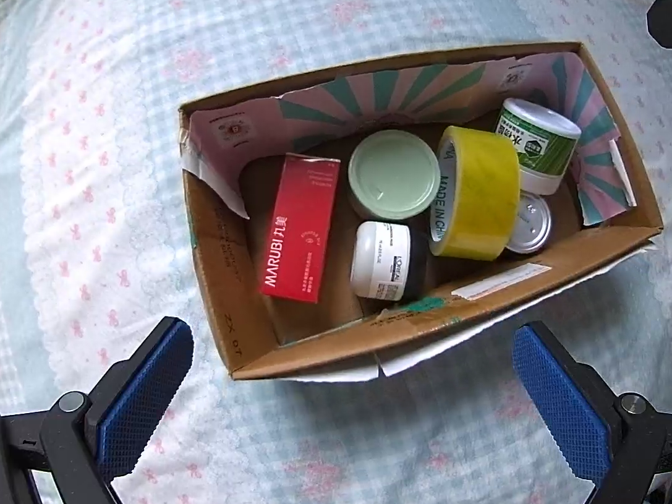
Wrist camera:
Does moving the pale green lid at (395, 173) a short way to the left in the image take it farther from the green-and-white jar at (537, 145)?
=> yes
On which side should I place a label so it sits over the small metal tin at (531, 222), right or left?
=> right
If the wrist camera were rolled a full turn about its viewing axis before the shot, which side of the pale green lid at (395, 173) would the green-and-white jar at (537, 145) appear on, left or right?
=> right
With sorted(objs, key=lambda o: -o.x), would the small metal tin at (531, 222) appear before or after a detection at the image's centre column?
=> before
